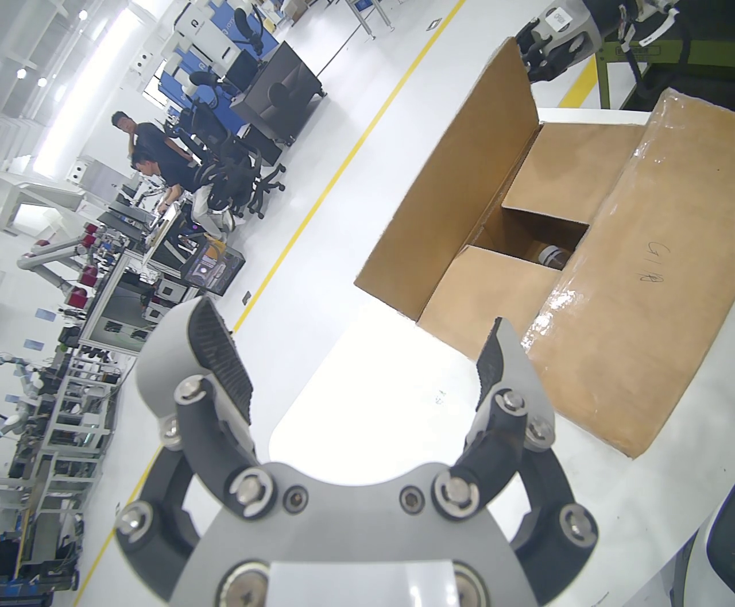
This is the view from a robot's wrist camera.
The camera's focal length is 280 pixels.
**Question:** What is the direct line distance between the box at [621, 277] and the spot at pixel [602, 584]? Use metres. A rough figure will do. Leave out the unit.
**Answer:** 0.34

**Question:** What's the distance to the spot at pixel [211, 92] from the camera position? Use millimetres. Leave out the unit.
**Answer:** 3078

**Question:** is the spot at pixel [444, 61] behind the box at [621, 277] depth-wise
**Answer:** Yep

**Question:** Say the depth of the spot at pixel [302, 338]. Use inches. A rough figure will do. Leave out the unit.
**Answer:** 69

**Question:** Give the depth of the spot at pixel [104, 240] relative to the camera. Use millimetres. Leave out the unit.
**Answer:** 2820

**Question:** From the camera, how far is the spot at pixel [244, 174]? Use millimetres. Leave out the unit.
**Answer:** 2774

